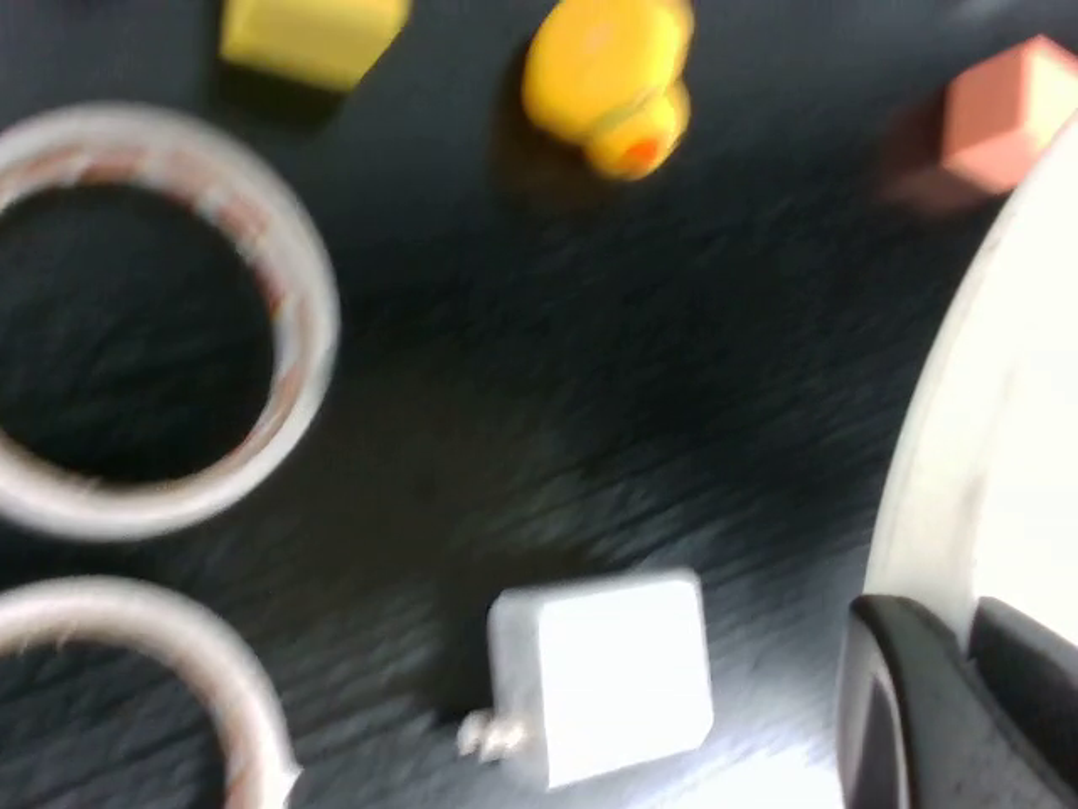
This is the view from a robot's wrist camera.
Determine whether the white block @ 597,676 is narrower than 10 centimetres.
Yep.
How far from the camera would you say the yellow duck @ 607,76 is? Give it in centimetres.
30.5 centimetres.
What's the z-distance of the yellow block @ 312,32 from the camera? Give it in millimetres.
275 millimetres.
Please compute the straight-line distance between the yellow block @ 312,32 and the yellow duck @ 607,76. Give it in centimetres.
8.7 centimetres.
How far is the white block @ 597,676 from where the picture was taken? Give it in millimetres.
278 millimetres.
